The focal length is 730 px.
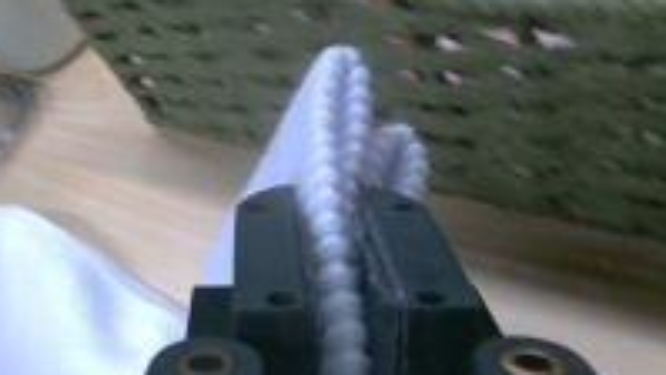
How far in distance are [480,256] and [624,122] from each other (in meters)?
0.056

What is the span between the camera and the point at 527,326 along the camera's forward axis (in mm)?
181

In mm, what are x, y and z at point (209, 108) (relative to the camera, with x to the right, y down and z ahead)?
(-44, -27, 252)

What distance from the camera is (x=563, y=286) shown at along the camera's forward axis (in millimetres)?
185

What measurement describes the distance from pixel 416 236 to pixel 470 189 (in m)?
0.116

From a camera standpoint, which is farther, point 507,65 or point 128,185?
point 128,185

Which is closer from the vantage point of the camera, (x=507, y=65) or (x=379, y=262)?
(x=379, y=262)

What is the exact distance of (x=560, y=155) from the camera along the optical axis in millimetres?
176

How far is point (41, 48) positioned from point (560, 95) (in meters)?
0.268

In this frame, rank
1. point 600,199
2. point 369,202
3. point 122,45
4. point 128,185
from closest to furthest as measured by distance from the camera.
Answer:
1. point 369,202
2. point 600,199
3. point 122,45
4. point 128,185

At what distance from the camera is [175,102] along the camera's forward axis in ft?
0.867

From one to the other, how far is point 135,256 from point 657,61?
17.3 centimetres

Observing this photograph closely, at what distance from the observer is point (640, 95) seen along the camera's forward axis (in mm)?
151

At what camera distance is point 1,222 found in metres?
0.246

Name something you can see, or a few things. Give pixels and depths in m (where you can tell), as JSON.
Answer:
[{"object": "sock", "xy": [5, 343], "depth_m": 0.215}, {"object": "ribbed cuff", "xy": [339, 185]}]

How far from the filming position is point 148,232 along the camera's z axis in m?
0.253

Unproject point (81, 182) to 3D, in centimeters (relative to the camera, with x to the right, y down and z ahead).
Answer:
(-10.2, -0.2, 28.7)

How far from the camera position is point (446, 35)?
0.544 ft
